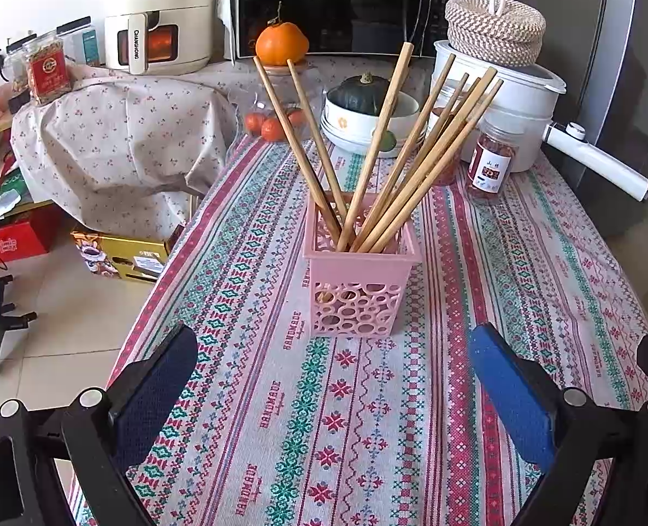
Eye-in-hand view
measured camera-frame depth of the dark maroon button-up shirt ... not in this picture
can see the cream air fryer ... yes
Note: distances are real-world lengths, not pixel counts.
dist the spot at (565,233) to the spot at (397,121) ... 30 cm
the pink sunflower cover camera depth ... not in frame
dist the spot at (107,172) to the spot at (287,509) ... 66 cm
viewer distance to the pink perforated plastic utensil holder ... 24 cm
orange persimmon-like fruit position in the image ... (280,41)
